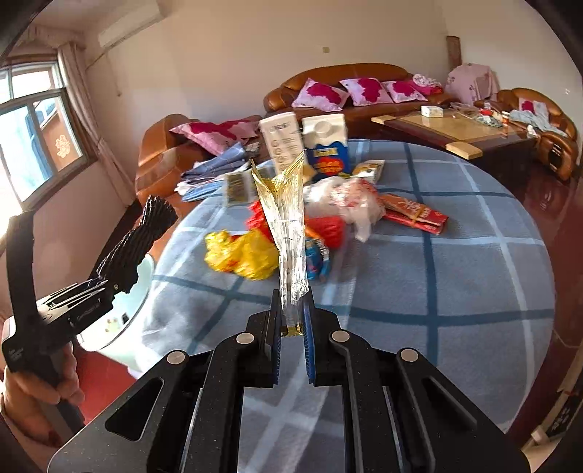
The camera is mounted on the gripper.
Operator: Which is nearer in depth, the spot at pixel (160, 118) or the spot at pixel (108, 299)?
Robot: The spot at pixel (108, 299) is nearer the lens.
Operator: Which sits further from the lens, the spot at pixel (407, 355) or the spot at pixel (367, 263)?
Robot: That's the spot at pixel (367, 263).
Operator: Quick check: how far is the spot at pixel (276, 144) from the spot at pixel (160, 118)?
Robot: approx 2614 mm
